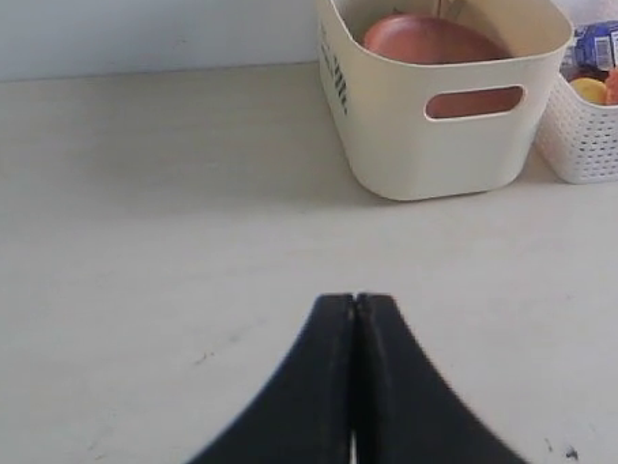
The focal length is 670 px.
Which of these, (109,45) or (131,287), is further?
(109,45)

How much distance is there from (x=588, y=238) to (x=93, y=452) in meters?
0.385

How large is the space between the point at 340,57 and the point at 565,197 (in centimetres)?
22.6

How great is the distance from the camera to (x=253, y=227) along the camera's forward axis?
0.543m

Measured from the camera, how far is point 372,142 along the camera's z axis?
0.525 m

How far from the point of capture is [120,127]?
637mm

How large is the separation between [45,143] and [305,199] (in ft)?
0.808

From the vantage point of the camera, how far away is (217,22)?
0.672m

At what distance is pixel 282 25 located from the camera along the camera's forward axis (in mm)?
683

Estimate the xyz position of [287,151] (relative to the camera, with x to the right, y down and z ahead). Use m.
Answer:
(-0.019, -0.073, 0.609)

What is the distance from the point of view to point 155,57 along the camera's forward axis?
69.3cm

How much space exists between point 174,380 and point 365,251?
16.8 cm

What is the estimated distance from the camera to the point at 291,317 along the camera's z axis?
1.580 feet

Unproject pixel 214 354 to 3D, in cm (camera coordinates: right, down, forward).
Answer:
(-6.2, 8.0, 46.3)

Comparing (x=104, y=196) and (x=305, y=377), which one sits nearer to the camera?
(x=305, y=377)

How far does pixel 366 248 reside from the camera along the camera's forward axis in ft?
1.725

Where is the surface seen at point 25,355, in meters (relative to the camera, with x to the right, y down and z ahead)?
(-0.185, 0.079, 0.467)

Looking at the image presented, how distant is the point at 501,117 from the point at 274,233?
19.9cm

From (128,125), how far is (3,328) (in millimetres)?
230

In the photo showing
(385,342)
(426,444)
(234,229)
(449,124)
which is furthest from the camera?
(234,229)

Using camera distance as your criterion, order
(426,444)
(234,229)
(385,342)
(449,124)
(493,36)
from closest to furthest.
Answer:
1. (426,444)
2. (385,342)
3. (449,124)
4. (234,229)
5. (493,36)

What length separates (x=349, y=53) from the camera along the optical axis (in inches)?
19.46

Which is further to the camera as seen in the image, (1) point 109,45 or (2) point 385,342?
(1) point 109,45
